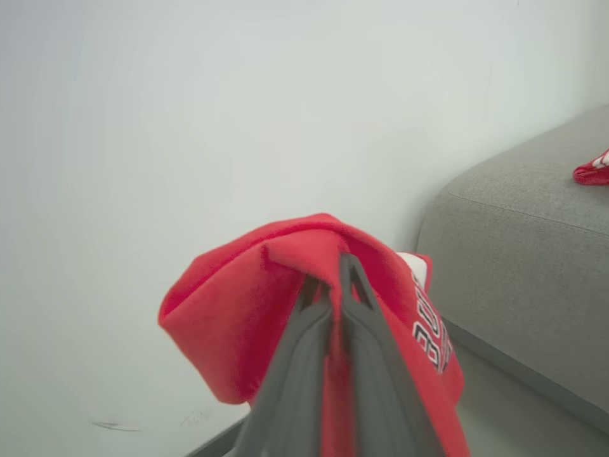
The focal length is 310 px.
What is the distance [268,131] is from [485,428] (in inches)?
20.61

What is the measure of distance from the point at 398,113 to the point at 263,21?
0.23 m

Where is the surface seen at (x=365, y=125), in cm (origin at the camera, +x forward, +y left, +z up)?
(42.9, -8.5, 14.4)

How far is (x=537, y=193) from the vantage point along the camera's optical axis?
36.7cm

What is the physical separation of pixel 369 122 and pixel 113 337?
15.98 inches

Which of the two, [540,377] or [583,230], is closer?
[583,230]

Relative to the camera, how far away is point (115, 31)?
26.8 centimetres

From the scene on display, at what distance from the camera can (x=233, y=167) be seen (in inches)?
14.15

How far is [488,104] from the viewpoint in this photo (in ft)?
1.80

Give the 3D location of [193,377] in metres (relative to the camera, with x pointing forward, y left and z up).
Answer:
(0.428, 0.144, -0.197)

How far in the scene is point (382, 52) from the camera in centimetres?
40.1

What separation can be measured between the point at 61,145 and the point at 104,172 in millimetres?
38

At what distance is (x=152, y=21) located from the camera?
27.7 centimetres

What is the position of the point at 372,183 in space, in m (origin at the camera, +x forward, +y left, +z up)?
(0.471, -0.104, 0.069)

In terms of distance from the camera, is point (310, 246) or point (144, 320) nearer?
point (310, 246)

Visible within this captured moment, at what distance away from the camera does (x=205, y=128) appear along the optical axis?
13.01 inches

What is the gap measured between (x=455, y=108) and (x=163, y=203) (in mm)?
478

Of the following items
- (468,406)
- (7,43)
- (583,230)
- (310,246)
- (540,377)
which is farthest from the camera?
(468,406)

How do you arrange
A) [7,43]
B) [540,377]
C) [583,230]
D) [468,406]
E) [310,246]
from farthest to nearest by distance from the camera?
[468,406]
[540,377]
[583,230]
[7,43]
[310,246]

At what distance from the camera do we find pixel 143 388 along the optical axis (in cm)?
39.7

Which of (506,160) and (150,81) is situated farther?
(506,160)

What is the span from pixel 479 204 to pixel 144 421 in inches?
20.74

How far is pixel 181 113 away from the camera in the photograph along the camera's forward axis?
1.033 ft
